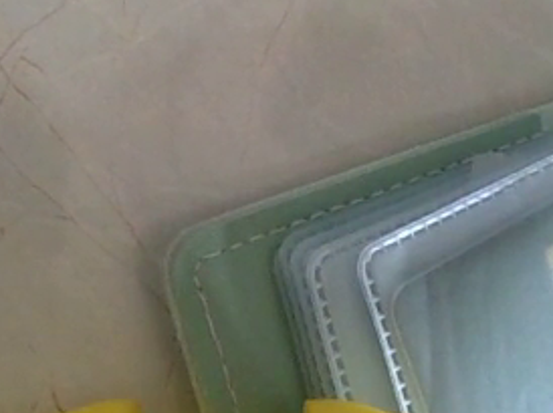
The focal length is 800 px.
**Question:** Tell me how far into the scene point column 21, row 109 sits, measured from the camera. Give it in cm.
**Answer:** ~8.9 cm

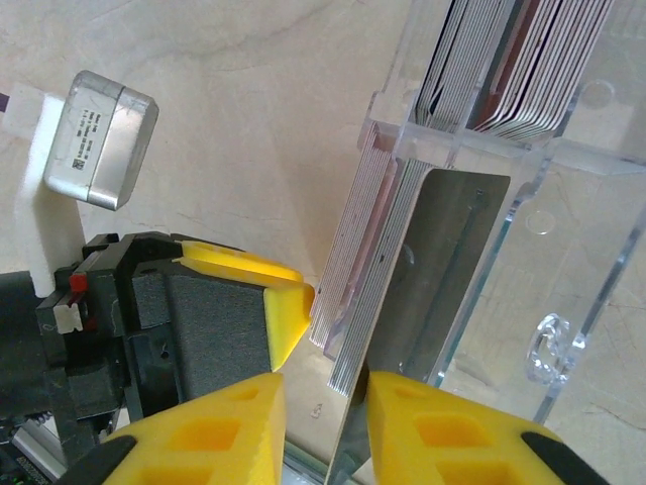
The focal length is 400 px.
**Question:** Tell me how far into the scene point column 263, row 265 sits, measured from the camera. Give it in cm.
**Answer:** ~19.3 cm

